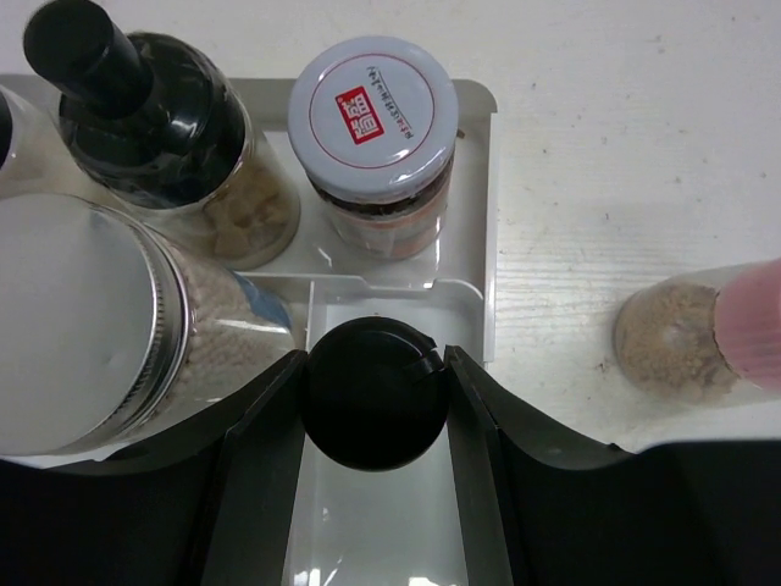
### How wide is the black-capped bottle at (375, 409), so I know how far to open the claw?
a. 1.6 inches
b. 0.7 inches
a.

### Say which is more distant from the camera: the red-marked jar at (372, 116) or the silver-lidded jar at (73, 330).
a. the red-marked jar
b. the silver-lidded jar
a.

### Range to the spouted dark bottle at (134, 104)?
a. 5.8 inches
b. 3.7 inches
a.

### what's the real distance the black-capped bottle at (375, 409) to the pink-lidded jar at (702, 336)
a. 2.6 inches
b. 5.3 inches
b.

